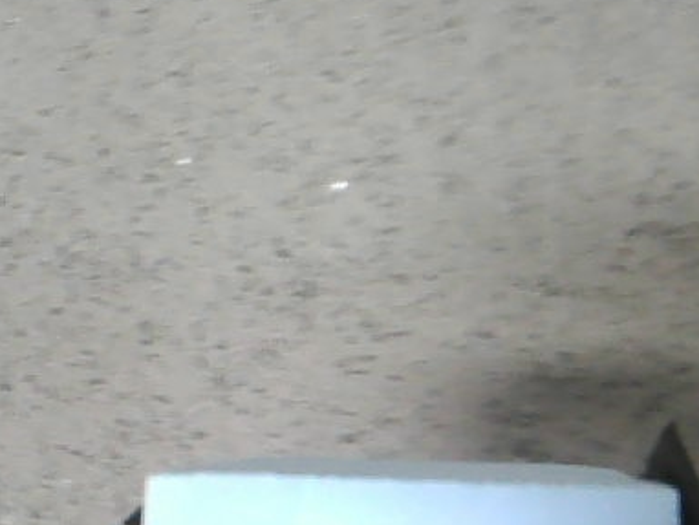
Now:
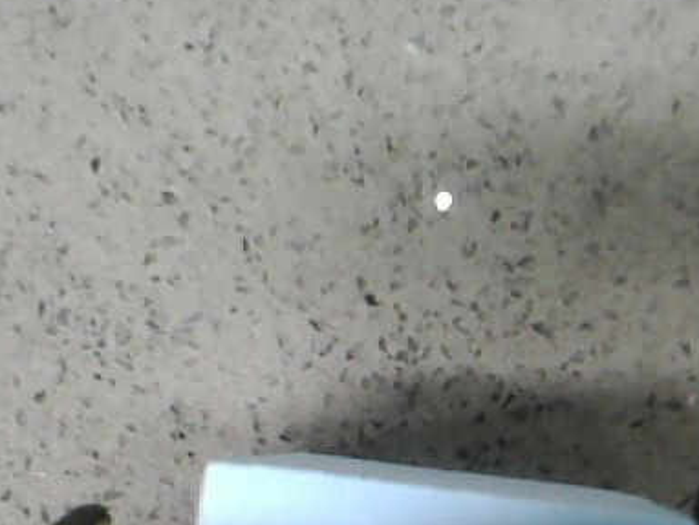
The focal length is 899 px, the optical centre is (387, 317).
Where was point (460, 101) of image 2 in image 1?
[352, 115]
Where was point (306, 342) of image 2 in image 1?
[233, 279]
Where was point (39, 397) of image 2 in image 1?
[54, 310]
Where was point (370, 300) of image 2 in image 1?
[279, 252]
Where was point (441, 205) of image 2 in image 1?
[333, 187]
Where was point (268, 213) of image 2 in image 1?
[215, 189]
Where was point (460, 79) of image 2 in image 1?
[353, 100]
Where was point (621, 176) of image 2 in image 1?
[457, 170]
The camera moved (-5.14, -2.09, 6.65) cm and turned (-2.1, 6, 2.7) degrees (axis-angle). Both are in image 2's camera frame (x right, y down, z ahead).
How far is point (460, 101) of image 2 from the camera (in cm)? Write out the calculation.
Same point in image 1: (352, 115)
Lens distortion: small
Without the rotation = (352, 115) rotated by (2.1, -6, -2.7) degrees = (246, 82)
Disparity in x = 246 - 460 = -214 px
Pixels from centre = 246 - 387 = -141 px
Depth = (focal length * move right - pixels from centre * move ahead) / disparity = (899 * (-5.14) - (-141) * 6.65) / (-214) = (-4620.86 - (-937.65)) / (-214) = -3683.21 / (-214) = 17.2 cm
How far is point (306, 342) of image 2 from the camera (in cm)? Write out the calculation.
Same point in image 1: (233, 279)
Lens distortion: small
Without the rotation = (233, 279) rotated by (2.1, -6, -2.7) degrees = (131, 254)
Disparity in x = 131 - 306 = -175 px
Pixels from centre = 131 - 387 = -256 px
Depth = (focal length * move right - pixels from centre * move ahead) / disparity = (899 * (-5.14) - (-256) * 6.65) / (-175) = (-4620.86 - (-1702.4)) / (-175) = -2918.46 / (-175) = 16.7 cm
